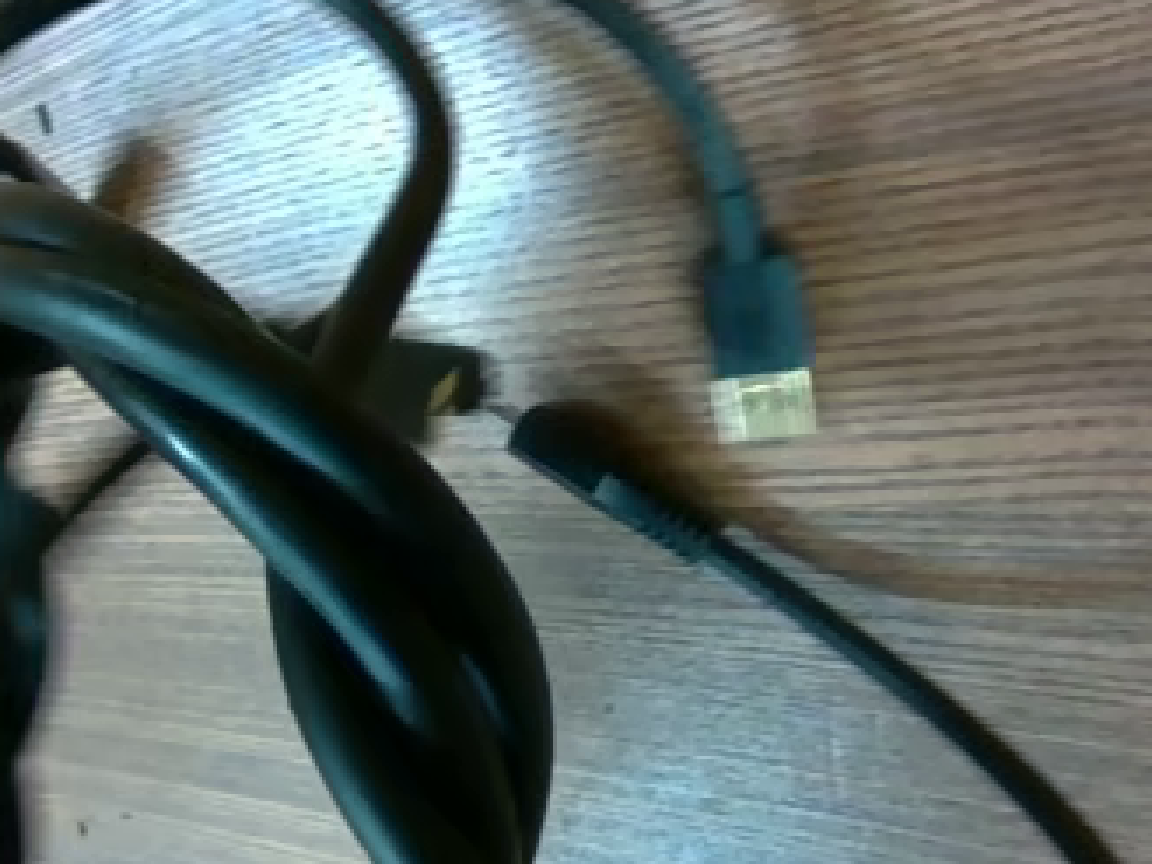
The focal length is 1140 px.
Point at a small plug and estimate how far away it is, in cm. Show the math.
Location: (576, 445)
Edge pixels: (527, 410), (717, 537)
Span in pixels = √((717 - 527)² + (537 - 410)²) = 229 px
Real span ≈ 4.1 cm
Depth = focal length × real span / span in pixels = 1140 × 4.1 / 229 = 20.4 cm
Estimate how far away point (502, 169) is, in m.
0.195
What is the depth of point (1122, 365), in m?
0.153
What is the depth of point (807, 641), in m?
0.195
